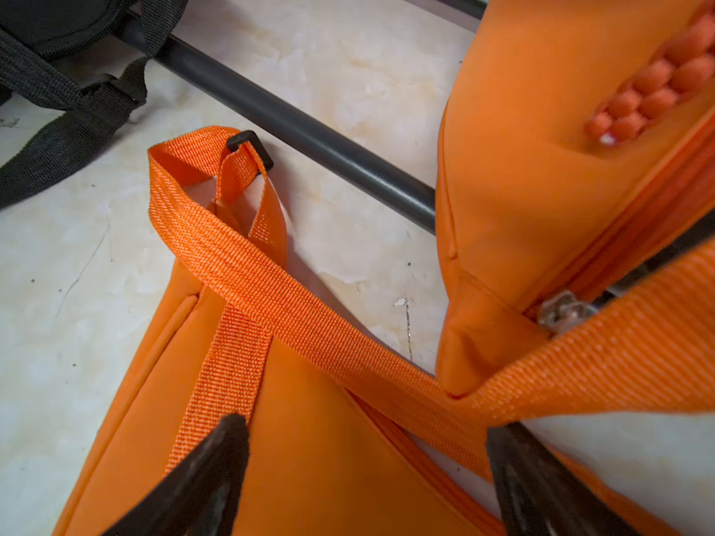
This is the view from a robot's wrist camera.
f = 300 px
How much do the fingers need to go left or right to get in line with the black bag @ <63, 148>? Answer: 18.6 cm left
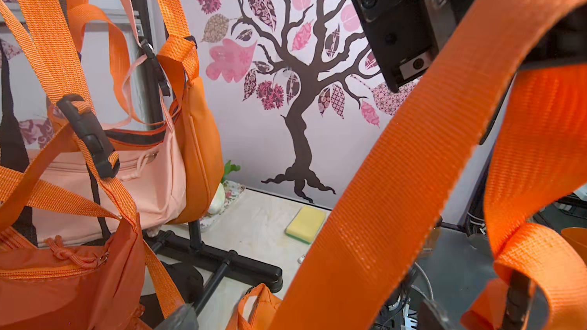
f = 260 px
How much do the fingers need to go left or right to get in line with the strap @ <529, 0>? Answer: 5.9 cm right
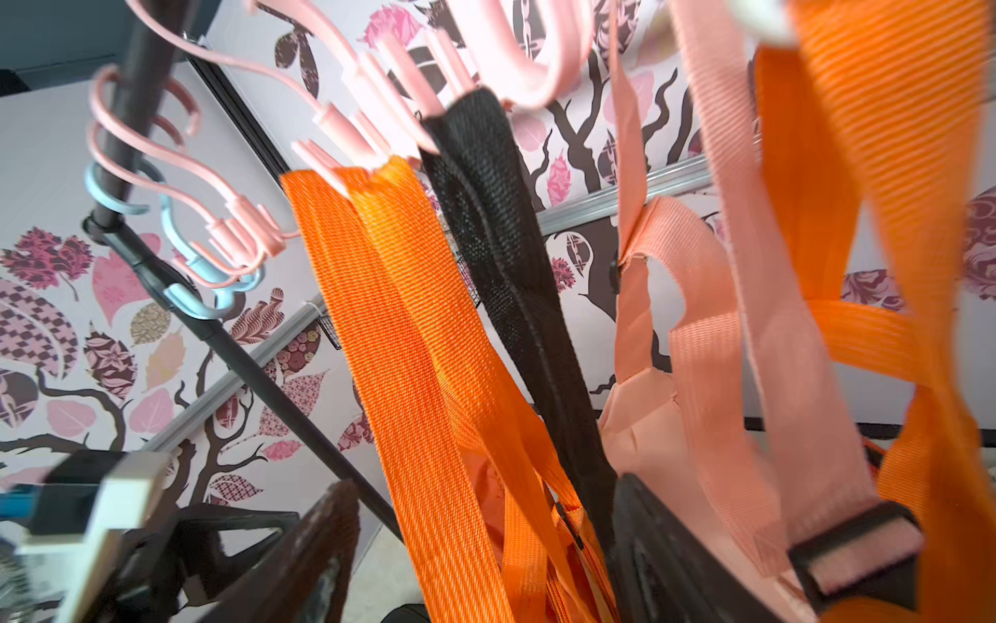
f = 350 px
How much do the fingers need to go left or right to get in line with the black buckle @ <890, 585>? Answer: 13.5 cm right
